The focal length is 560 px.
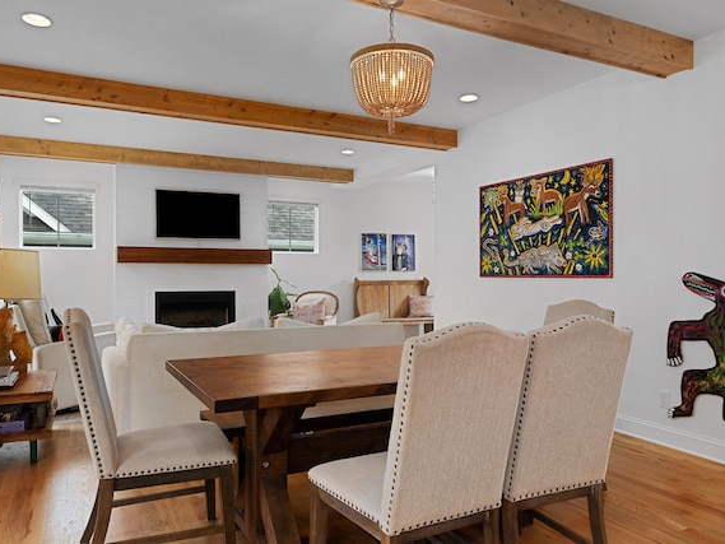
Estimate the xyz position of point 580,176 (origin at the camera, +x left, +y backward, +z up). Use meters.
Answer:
(-1.66, -4.30, 0.73)

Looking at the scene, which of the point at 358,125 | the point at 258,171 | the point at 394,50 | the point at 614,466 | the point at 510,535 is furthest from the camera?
the point at 258,171

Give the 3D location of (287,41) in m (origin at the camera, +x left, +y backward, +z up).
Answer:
(0.47, -3.45, 1.43)

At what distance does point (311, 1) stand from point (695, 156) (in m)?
2.52

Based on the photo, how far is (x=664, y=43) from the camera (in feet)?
11.2

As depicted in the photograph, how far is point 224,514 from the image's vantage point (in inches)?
79.9

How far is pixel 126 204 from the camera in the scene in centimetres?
671

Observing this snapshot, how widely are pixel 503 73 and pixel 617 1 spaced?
108 cm

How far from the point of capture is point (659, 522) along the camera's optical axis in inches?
99.1

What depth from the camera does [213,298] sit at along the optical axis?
7.20m

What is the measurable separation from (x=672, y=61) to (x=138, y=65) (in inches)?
136

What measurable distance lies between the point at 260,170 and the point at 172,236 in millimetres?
1387

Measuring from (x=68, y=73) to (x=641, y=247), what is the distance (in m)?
4.21

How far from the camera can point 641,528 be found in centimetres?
246

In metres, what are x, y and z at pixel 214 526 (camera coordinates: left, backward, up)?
(0.56, -2.12, -0.97)

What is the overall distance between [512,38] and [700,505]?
2530 mm

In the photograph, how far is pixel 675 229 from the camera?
3649 mm

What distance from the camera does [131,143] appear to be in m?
6.20

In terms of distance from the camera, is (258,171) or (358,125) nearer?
(358,125)

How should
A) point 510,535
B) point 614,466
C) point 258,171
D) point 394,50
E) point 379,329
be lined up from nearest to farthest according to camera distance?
1. point 510,535
2. point 394,50
3. point 614,466
4. point 379,329
5. point 258,171

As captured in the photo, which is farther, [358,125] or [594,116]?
[358,125]

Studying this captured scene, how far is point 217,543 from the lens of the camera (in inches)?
88.9

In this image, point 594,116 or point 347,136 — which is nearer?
point 594,116
